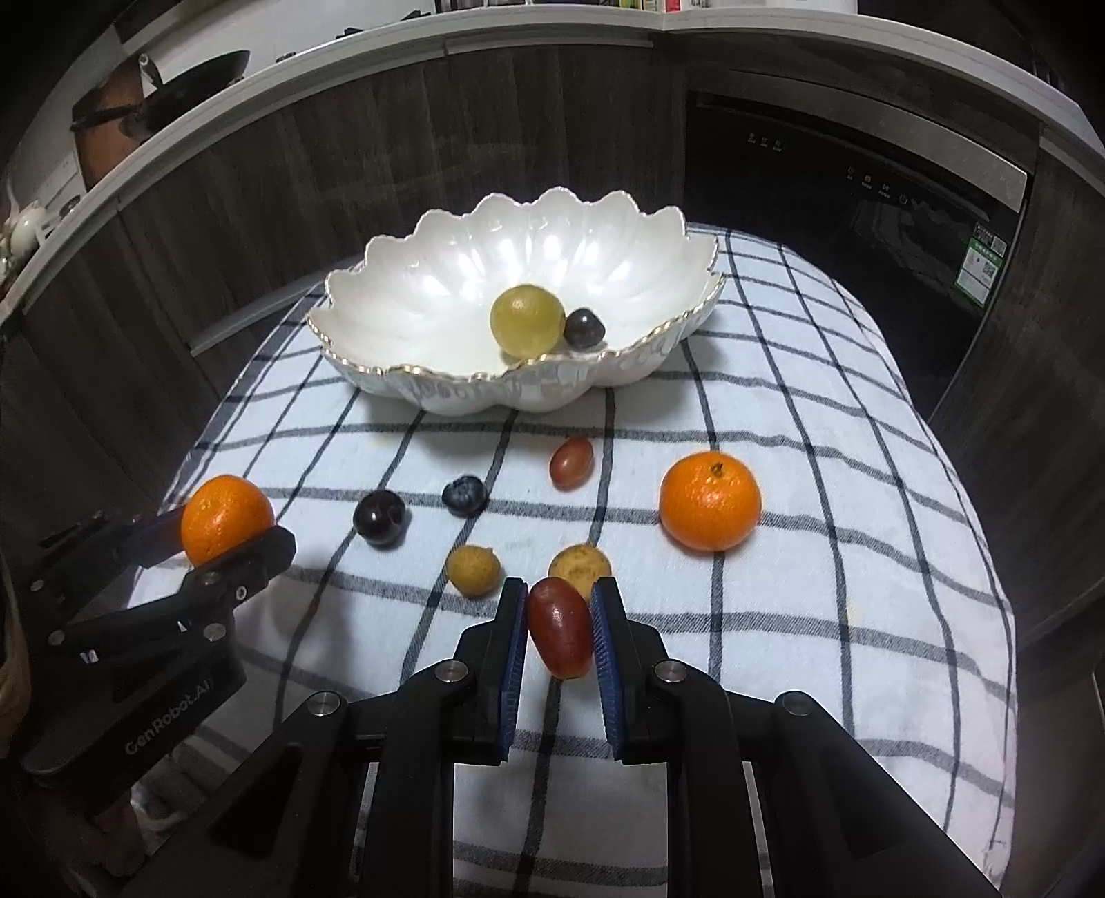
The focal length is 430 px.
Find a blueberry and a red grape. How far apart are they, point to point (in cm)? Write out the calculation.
Blueberry: at (465, 494), depth ≈ 20.3 cm
Red grape: at (561, 627), depth ≈ 10.6 cm
Offset in the image plane ≈ 5.5 cm
Depth offset = 20.3 - 10.6 = 9.7 cm
Distance = √(offset in the image plane² + depth offset²) = √(5.5² + 9.7²) = 11.2 cm
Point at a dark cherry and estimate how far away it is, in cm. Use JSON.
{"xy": [378, 519], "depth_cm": 19.0}
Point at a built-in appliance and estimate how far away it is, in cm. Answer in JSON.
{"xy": [864, 187], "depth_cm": 32.2}
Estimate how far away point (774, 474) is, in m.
0.20
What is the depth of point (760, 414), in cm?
23.3
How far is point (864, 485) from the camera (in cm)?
19.0
